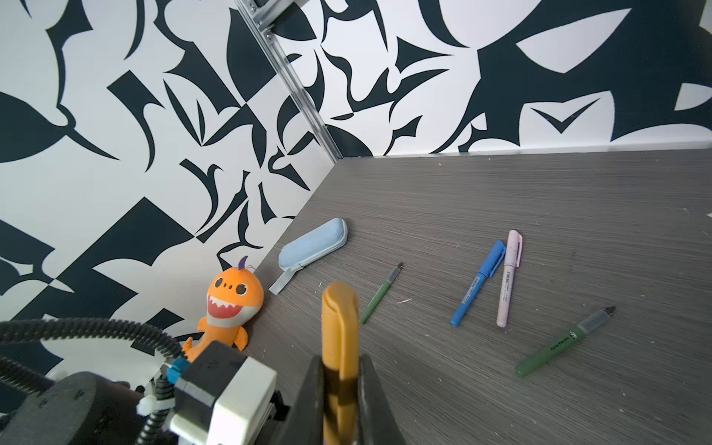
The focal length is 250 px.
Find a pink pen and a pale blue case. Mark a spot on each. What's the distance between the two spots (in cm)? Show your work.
Pink pen: pixel (510, 277), depth ≈ 33.7 cm
Pale blue case: pixel (314, 246), depth ≈ 55.5 cm
Offset across the image ≈ 29.1 cm
Depth offset = 55.5 − 33.7 = 21.8 cm
Total distance = √(offset across the image² + depth offset²) = √(29.1² + 21.8²) = 36.4 cm
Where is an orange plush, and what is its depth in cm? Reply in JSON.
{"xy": [231, 300], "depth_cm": 51.4}
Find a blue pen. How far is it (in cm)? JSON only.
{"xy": [480, 283], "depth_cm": 35.3}
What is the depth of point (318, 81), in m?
0.681
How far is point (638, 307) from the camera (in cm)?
26.2
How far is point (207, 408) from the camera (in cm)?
12.6
